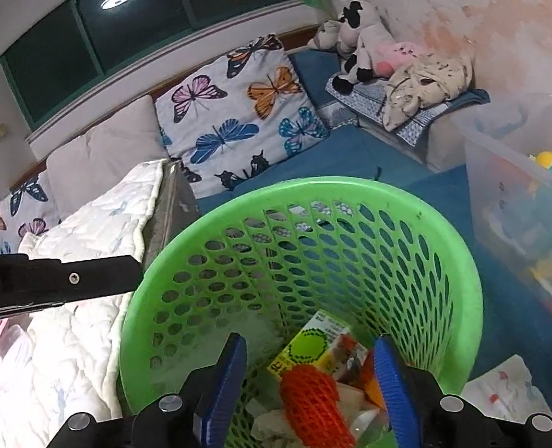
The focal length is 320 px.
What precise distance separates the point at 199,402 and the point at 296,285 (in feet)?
1.002

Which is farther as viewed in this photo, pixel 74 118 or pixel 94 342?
pixel 74 118

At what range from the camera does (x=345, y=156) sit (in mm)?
1048

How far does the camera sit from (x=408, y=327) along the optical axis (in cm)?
30.9

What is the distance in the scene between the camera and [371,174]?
88.6 centimetres

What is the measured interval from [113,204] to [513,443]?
60.0 cm

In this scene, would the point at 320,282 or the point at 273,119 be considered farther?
the point at 273,119

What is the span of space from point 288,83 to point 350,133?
0.309 metres

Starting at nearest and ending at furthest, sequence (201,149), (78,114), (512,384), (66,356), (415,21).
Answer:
(66,356) < (512,384) < (415,21) < (201,149) < (78,114)

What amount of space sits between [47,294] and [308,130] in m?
1.175

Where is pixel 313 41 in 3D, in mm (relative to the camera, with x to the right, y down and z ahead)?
(134, -766, 1184)

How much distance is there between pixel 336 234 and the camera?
328mm

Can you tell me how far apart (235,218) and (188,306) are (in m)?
0.098

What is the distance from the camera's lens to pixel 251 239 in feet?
1.095

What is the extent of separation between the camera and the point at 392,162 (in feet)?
2.987

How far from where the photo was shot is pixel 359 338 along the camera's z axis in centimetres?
35.8

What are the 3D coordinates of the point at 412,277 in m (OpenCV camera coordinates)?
(0.122, 0.046, 0.268)

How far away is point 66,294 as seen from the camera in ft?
0.382

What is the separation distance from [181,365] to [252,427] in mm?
104

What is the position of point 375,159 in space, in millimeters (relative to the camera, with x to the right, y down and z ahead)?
(306, -207, 960)

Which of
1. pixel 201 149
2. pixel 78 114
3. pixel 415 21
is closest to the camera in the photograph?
pixel 415 21

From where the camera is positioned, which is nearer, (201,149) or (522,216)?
(522,216)

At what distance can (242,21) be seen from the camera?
1.671 metres
